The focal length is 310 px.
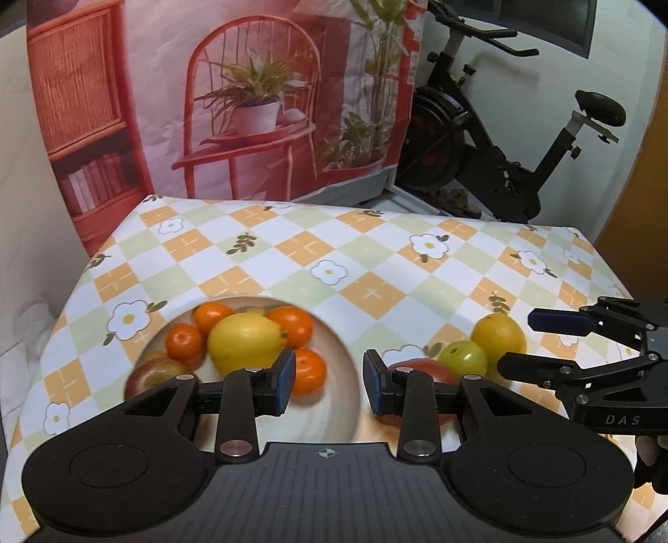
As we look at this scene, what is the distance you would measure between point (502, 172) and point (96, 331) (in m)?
1.240

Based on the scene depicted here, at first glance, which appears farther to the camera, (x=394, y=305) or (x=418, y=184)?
(x=418, y=184)

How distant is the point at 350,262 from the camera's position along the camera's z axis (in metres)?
0.352

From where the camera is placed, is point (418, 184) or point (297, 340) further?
point (418, 184)

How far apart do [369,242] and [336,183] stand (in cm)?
71.4

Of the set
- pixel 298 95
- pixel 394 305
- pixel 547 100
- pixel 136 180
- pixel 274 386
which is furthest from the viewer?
pixel 547 100

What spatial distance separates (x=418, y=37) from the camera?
83.1cm

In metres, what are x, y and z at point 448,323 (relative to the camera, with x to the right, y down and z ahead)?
(0.120, 0.041, 0.297)

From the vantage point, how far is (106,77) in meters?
0.365

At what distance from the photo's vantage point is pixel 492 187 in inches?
41.91

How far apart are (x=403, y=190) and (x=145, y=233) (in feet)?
3.889

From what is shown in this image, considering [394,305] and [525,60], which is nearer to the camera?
[394,305]

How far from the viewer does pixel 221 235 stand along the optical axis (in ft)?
1.217

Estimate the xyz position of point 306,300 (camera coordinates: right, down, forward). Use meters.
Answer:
(-0.021, 0.018, 0.306)

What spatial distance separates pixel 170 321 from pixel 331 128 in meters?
0.807

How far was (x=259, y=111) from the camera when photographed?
0.665m

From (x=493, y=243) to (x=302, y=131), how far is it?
618 millimetres

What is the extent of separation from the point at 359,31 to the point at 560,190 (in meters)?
1.041

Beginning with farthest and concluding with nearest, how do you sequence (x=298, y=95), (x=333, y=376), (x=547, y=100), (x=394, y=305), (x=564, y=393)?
(x=547, y=100) → (x=298, y=95) → (x=394, y=305) → (x=333, y=376) → (x=564, y=393)

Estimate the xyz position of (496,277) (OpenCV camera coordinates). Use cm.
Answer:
(21.0, -0.6, 35.3)

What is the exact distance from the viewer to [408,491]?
0.047 m

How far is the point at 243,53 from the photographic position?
53.5cm

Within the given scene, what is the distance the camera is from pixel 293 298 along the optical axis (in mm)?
306
